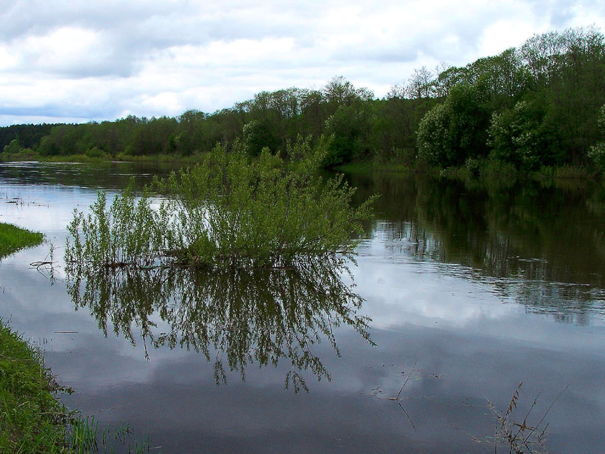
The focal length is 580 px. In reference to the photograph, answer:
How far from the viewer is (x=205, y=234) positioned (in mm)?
12513

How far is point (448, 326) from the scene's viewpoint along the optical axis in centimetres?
928

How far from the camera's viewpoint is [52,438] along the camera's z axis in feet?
17.3

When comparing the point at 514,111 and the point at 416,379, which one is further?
the point at 514,111

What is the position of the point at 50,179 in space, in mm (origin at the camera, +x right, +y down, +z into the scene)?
(-20388, -3852, 46251)

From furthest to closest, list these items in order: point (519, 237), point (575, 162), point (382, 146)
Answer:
point (382, 146) → point (575, 162) → point (519, 237)

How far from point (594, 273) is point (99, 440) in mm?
11556

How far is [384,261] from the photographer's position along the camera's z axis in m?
14.6

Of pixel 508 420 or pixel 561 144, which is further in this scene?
pixel 561 144

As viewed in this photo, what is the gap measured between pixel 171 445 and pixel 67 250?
8.65m

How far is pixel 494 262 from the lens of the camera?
1459cm

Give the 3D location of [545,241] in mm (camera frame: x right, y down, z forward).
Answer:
(7323, 446, 17655)

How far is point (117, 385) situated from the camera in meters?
6.95

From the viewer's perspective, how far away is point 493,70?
55981 mm

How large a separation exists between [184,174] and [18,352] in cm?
663

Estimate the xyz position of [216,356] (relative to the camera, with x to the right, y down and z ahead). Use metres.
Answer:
(-1.20, 1.80, 7.98)

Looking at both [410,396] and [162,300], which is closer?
[410,396]

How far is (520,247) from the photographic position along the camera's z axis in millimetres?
16688

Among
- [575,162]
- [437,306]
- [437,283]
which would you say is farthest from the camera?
[575,162]

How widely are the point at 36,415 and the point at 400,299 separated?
7.00 m

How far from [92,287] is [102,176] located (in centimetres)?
4198

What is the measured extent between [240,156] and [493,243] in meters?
8.48

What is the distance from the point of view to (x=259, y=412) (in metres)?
6.30
